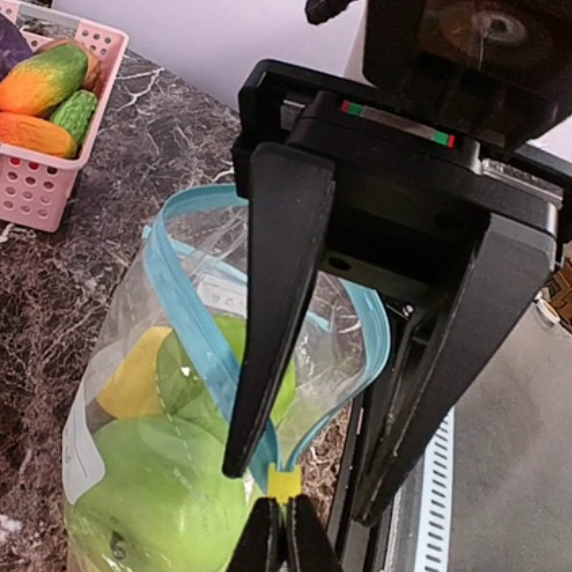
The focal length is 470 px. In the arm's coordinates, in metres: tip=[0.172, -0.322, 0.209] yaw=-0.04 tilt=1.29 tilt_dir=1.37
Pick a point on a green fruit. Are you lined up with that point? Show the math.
Green fruit: pixel (158, 523)
Going straight down, the gripper lands at: (171, 567)
Gap right in the image ≈ -0.009 m
Gap up in the image ≈ 0.015 m
Image right, in the arm's axes = (cos(yaw), sin(yaw)) = (cos(-0.04), sin(-0.04)) = (0.999, -0.040)
Image up, in the arm's axes = (-sin(yaw), cos(yaw)) = (0.040, 0.999)
Move = gap right · image right + gap up · image up = -0.009 · (0.999, -0.040) + 0.015 · (0.040, 0.999) = (-0.008, 0.015) m
Goal = tip + move = (0.172, -0.322) + (-0.008, 0.015) = (0.164, -0.307) m
Length of the move = √((-0.008)² + 0.015²) = 0.017 m
Lined up (within 0.02 m)? 0.017 < 0.02, so yes
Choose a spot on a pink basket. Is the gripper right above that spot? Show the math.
Pink basket: pixel (27, 191)
Going straight down, the gripper lands at: (171, 567)
Gap right in the image ≈ -0.135 m
Gap up in the image ≈ 0.241 m
Image right, in the arm's axes = (cos(yaw), sin(yaw)) = (cos(-0.04), sin(-0.04)) = (0.999, -0.040)
Image up, in the arm's axes = (-sin(yaw), cos(yaw)) = (0.040, 0.999)
Move = gap right · image right + gap up · image up = -0.135 · (0.999, -0.040) + 0.241 · (0.040, 0.999) = (-0.125, 0.246) m
Goal = tip + move = (0.172, -0.322) + (-0.125, 0.246) = (0.047, -0.076) m
Length of the move = √((-0.125)² + 0.246²) = 0.276 m
Lined up (within 0.02 m)? 0.276 ≥ 0.02, so no
